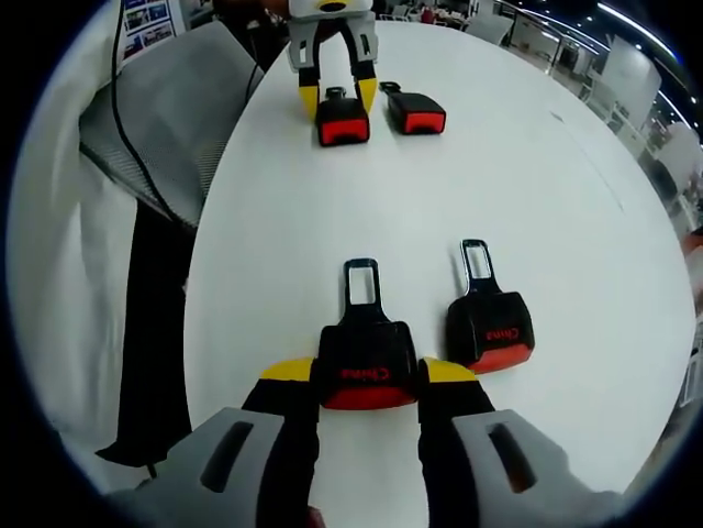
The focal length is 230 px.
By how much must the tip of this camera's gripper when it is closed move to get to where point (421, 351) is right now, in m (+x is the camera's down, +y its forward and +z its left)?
(-0.009, 0.003, -0.034)

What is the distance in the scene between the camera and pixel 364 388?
0.325 feet

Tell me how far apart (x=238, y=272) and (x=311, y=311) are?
0.063 m

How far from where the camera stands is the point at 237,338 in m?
0.131

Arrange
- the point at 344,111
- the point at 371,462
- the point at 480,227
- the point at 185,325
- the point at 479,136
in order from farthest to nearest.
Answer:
the point at 479,136 > the point at 344,111 > the point at 480,227 > the point at 185,325 > the point at 371,462

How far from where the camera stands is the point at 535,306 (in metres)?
0.137

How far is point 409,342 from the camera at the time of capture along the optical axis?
0.385 ft

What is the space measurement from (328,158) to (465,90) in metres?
0.327

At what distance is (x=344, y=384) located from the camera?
3.94 inches

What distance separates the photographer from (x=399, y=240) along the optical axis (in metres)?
0.163

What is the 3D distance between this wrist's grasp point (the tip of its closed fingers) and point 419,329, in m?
0.041

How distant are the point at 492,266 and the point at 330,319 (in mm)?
123

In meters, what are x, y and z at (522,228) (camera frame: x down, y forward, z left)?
(-0.031, 0.170, -0.149)

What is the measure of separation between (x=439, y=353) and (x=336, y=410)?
7.0 centimetres

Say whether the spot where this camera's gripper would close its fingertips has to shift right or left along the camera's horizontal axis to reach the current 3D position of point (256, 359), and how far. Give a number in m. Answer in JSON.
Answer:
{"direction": "left", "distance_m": 0.066}

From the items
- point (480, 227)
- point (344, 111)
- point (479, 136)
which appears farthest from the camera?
point (479, 136)

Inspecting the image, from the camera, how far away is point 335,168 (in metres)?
0.199

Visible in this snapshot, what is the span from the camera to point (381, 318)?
0.440 ft

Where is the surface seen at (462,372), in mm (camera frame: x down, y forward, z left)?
(48, 85, -46)

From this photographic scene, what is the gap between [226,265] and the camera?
0.155 meters

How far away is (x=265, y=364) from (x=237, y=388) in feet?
0.086

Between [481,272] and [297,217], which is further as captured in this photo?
[297,217]

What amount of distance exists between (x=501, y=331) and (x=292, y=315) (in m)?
0.126

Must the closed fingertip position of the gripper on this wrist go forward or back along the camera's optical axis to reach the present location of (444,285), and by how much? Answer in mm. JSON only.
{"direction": "forward", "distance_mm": 22}

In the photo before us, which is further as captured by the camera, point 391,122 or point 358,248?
point 391,122

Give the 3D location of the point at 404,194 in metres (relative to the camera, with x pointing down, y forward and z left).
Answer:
(-0.056, 0.184, -0.039)

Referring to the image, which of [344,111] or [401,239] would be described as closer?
[401,239]
